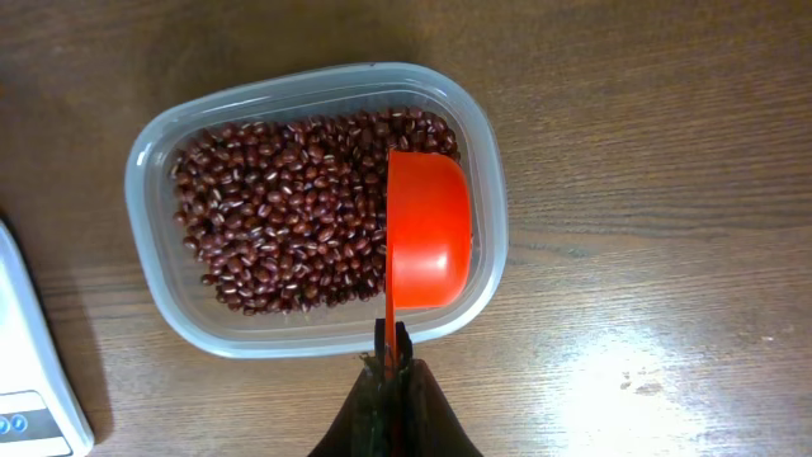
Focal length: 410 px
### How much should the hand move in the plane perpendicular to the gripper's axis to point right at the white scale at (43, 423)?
244 millimetres to the left and 165 millimetres down, roughly.

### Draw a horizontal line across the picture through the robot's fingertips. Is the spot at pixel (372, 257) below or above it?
The spot at pixel (372, 257) appears above the robot's fingertips in the picture.

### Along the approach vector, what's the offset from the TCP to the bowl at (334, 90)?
The bowl at (334, 90): 100 millimetres.

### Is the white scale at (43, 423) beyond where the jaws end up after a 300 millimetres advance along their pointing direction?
No

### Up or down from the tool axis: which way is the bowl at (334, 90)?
For pointing at the bowl at (334, 90), the required vertical shift in the gripper's frame is up.

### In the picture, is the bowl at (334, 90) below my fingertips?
No.

